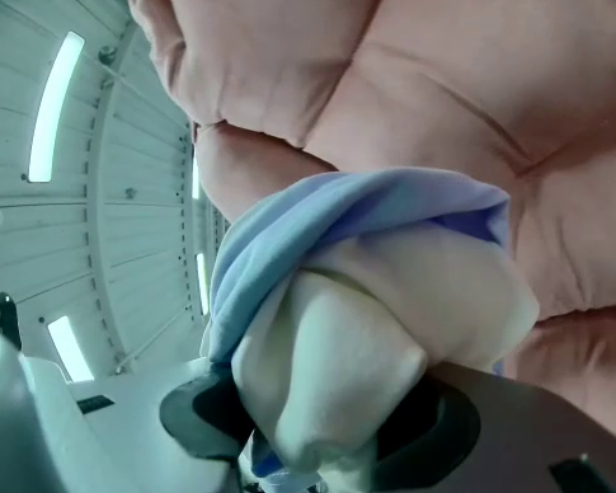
Tell me how far it is between the spot at <172, 329> and the spot at <206, 178>. Use inches.
Answer:
148.4
What's the camera depth reading for the spot at <221, 88> (inches)?
Answer:
5.9
Which object, the spot at <172, 329> or the spot at <352, 108>, has more distance to the camera?
Answer:
spot at <172, 329>
How much distance lies between the spot at <169, 148> and the spot at <219, 126>, point to point (inches)?
Answer:
143.4
Does the camera see the spot at <169, 148> from a shorter distance than the spot at <219, 126>? True or false?
Answer:
false
Checking: how far is the spot at <206, 178> from my camera right now (inches)?
Answer:
10.7
